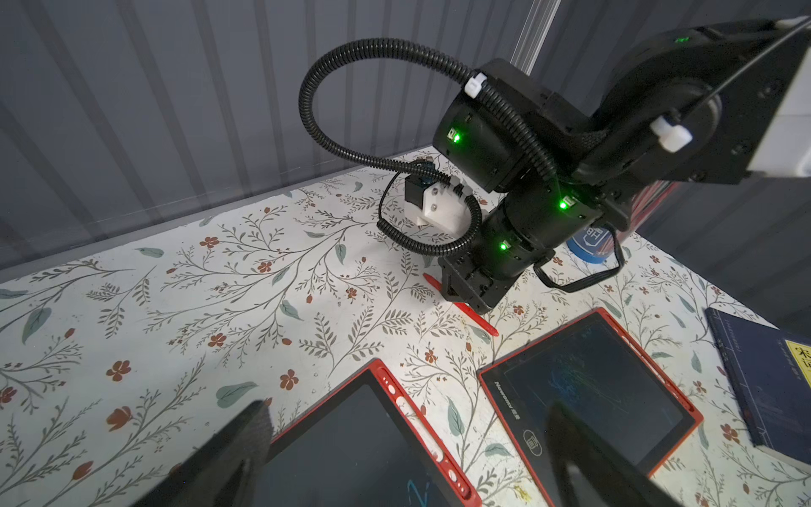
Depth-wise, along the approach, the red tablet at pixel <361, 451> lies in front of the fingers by 8.0 centimeters.
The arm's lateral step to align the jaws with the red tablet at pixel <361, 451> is 3.7 centimeters to the left.
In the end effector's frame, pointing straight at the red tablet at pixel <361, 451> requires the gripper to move down.
